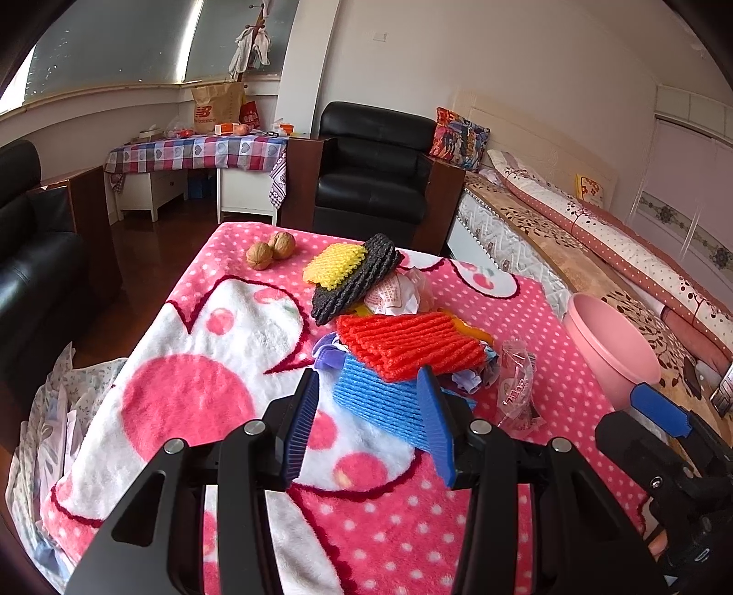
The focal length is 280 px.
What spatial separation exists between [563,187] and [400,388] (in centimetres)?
243.6

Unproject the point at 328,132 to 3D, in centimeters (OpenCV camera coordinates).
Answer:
(-25.5, -109.6, 157.7)

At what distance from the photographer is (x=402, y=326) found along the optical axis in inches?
7.53

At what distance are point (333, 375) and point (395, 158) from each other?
1668mm

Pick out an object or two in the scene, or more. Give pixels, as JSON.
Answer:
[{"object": "red foam net", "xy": [407, 344]}, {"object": "blue foam net", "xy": [380, 399]}]

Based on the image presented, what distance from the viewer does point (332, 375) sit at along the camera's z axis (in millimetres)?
222

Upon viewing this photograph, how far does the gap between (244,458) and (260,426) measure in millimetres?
15

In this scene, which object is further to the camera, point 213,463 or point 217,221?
point 217,221

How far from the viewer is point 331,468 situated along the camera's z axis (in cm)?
15.9

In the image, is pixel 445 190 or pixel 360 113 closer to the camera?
pixel 445 190

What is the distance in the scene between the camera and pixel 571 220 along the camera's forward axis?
0.847 m

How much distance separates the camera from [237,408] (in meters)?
0.177

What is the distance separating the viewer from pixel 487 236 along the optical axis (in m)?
1.078

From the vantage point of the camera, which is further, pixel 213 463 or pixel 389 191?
pixel 389 191

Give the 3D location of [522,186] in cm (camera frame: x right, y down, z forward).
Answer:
(78.2, -58.3, 119.1)

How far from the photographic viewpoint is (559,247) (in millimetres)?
699

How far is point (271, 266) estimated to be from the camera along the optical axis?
1.088 ft

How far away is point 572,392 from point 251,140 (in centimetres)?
153.6
